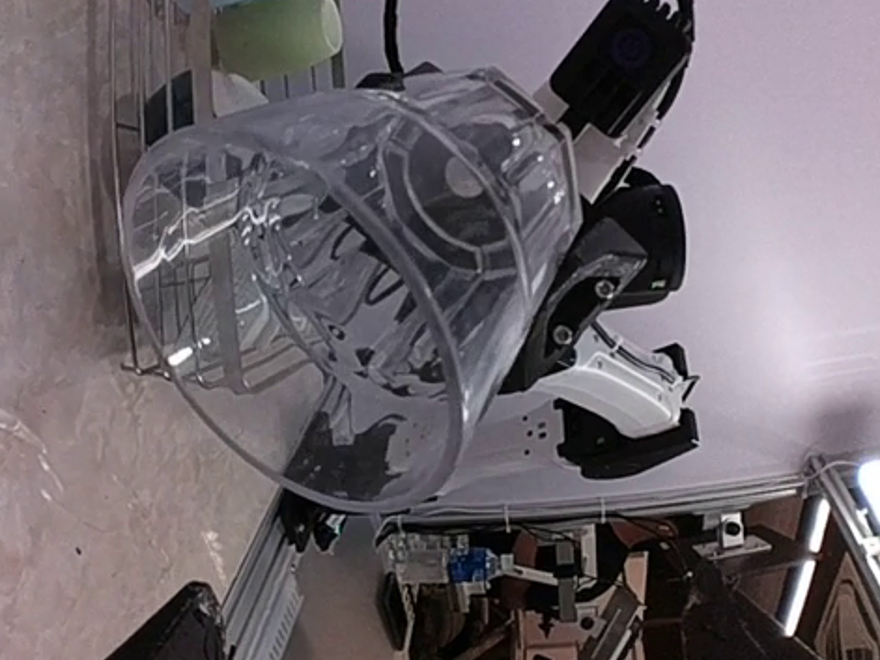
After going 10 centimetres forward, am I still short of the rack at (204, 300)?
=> no
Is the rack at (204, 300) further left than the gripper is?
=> yes
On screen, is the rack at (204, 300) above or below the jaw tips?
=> above
